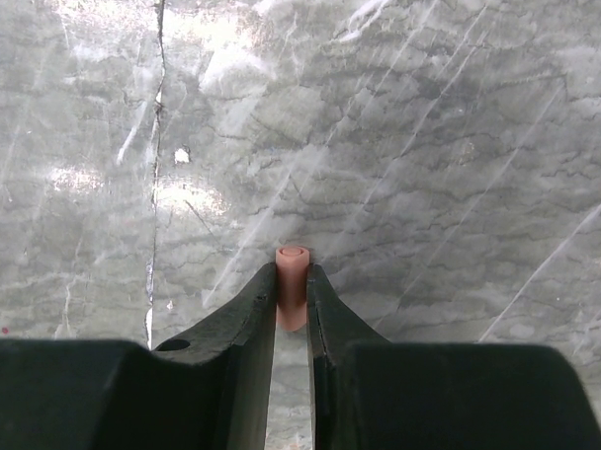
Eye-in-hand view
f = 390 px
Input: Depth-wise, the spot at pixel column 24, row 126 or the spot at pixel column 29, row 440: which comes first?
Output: the spot at pixel column 29, row 440
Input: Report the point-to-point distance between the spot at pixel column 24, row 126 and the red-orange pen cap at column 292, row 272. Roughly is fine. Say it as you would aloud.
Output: one hundred six millimetres
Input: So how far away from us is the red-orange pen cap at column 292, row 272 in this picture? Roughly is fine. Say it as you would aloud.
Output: one hundred forty millimetres
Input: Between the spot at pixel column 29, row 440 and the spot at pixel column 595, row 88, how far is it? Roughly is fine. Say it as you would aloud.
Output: one hundred sixty-six millimetres
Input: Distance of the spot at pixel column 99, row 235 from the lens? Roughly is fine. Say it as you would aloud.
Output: one hundred forty-eight millimetres
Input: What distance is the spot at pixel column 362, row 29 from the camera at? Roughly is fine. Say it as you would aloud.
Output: one hundred twenty-three millimetres
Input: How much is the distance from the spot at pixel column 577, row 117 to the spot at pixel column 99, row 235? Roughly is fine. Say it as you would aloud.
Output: one hundred seventy-seven millimetres
